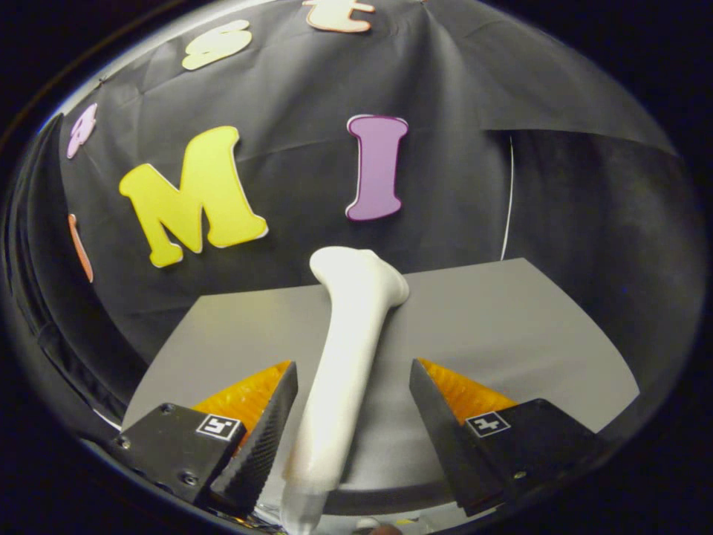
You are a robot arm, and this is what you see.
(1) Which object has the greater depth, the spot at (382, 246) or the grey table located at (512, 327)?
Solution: the spot at (382, 246)
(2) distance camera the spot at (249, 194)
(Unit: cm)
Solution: 50.2 cm
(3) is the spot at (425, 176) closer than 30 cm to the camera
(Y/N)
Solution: N
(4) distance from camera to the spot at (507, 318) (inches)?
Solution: 9.1 in
